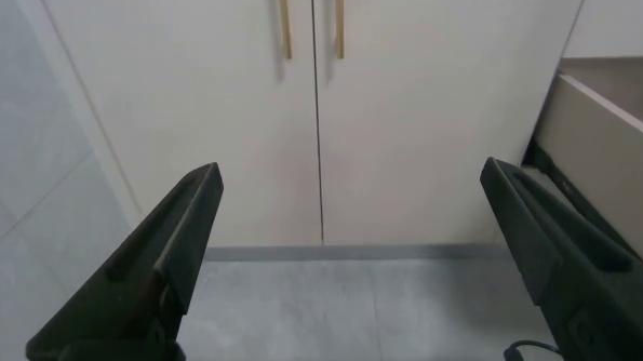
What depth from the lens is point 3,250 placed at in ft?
1.61

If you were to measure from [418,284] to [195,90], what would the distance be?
69.2 centimetres

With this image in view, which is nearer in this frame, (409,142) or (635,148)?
(635,148)

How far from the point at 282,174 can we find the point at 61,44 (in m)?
0.43

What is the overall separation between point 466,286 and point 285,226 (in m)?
0.49

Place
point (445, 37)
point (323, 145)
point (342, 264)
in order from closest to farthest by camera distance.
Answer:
point (445, 37) → point (323, 145) → point (342, 264)

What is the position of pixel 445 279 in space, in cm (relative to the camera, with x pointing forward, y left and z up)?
(90.7, -32.3, -25.7)

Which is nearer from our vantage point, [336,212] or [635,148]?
[635,148]

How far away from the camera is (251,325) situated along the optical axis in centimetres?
82.7

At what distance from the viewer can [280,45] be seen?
0.58 m

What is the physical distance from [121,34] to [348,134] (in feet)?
1.35

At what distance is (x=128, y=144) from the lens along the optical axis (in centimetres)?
68.2

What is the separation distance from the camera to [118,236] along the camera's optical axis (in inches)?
29.67

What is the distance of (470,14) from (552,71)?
0.19 metres

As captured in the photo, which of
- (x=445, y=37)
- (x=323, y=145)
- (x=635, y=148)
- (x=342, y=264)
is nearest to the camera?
(x=635, y=148)

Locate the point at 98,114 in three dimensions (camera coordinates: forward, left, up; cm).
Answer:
(64.3, 40.2, 12.0)

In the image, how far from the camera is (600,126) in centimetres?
52.2

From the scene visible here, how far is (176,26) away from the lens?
0.56 meters

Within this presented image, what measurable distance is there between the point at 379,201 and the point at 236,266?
1.425 ft

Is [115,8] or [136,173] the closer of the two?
[115,8]

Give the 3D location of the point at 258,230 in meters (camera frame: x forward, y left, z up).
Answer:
(0.839, 0.148, -0.119)

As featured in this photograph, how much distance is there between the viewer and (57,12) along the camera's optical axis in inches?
21.35

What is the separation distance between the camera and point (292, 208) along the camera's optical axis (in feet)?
2.62
